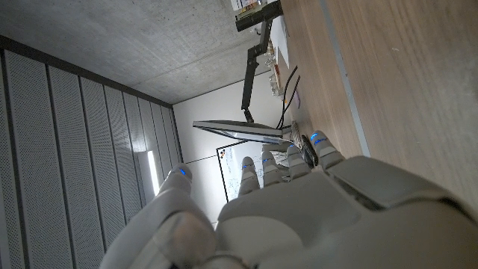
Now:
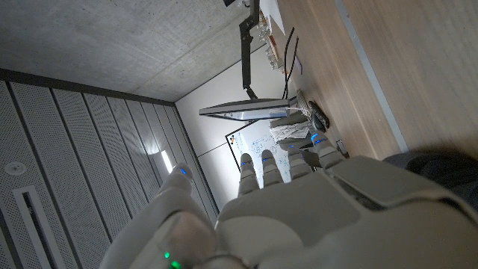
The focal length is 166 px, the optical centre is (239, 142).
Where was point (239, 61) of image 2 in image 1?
[242, 80]
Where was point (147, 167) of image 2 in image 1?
[130, 165]
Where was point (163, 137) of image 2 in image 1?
[154, 137]
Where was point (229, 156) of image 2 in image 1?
[216, 169]
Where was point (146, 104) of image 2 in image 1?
[142, 100]
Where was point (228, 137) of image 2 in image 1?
[219, 150]
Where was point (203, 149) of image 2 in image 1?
[192, 157]
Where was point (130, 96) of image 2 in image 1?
[128, 89]
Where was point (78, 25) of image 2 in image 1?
[90, 12]
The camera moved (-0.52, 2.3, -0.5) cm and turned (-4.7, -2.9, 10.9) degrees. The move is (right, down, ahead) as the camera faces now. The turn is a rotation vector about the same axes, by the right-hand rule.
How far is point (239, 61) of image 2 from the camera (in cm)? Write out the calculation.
Same point in image 1: (242, 80)
Lens distortion: small, but non-square pixels can throw off triangulation
Depth by eye ≈ 233.9 cm
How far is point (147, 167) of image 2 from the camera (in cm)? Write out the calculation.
Same point in image 1: (130, 165)
Lens distortion: small
With the camera's turn undone = (130, 165) rotated by (4.7, 2.9, -10.9) degrees = (148, 169)
Disparity in y = 169 - 167 = 2 px, too small to triangulate
Depth by eye ≈ 172.5 cm
